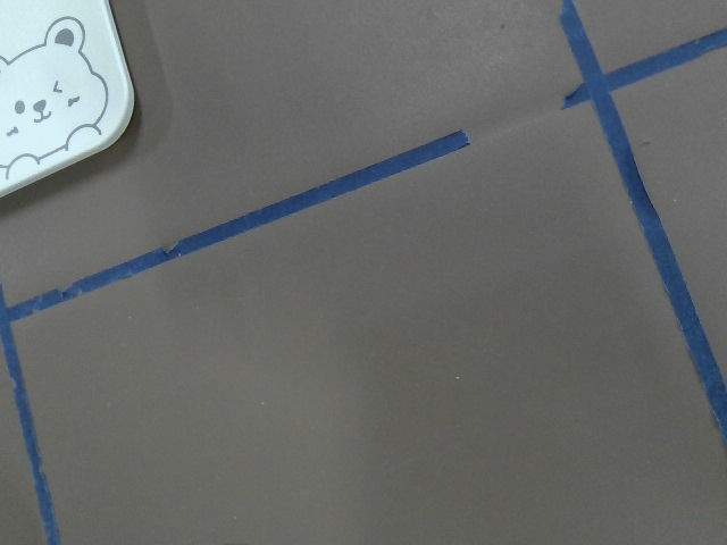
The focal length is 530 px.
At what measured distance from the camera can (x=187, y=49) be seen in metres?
0.335

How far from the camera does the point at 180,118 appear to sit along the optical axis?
0.333m

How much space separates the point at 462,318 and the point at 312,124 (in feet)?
0.473

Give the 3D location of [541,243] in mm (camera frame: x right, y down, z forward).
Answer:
(95, -15, 282)

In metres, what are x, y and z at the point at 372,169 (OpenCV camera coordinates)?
(0.004, -0.059, 0.304)

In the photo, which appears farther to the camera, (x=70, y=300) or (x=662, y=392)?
(x=70, y=300)

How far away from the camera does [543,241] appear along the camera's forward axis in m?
0.282

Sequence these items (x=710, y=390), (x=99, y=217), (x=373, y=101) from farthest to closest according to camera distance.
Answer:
(x=99, y=217) > (x=373, y=101) > (x=710, y=390)

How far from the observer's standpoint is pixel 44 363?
1.131 ft

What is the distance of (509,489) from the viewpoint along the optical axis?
10.96 inches

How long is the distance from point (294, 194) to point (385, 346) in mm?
105

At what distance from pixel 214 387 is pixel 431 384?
5.16 inches

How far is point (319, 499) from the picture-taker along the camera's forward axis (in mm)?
300

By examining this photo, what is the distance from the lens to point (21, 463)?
344 millimetres

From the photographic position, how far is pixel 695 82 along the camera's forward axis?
26.9 centimetres

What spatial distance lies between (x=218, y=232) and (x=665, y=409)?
0.871 feet

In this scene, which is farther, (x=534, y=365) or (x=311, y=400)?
(x=311, y=400)

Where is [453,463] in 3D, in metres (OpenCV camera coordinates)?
(0.048, 0.105, 0.285)

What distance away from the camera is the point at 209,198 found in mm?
326

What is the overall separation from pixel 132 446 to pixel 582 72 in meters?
0.343

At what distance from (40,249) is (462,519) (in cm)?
31.5

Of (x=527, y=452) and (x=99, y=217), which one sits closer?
(x=527, y=452)

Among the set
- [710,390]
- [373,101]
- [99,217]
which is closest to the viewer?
[710,390]
